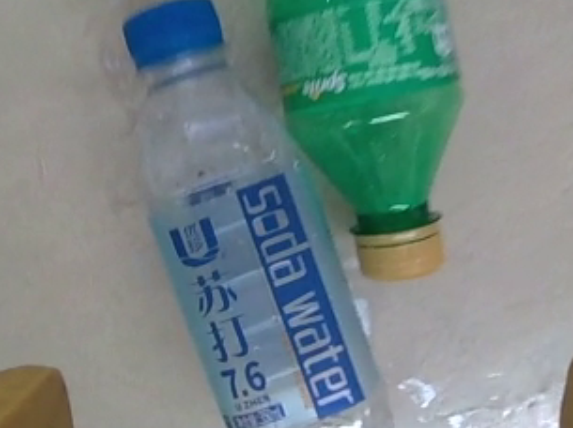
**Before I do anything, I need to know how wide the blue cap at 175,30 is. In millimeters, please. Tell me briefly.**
Close to 18 millimeters.

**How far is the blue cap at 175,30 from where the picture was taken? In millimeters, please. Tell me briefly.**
238 millimeters from the camera.

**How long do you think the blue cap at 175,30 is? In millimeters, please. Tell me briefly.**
That's around 31 millimeters.

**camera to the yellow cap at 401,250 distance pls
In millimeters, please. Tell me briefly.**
Looks like 244 millimeters.

